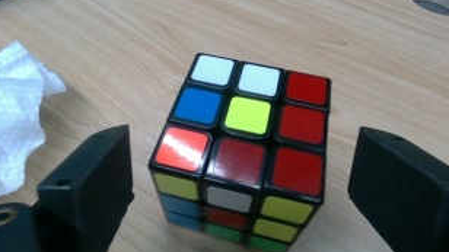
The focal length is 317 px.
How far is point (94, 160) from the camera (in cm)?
7.6
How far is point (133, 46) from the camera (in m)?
0.218
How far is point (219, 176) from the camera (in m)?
0.099
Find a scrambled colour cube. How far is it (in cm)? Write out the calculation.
Location: (239, 150)
Opposite edges: (161, 137), (324, 170)
Size in pixels = sqrt((324 - 161)**2 + (170 - 137)**2) = 166 px
Real size ~ 4.9 cm
Distance from the camera = focal length * real size / size in pixels = 317 * 4.9 / 166 = 9.4 cm
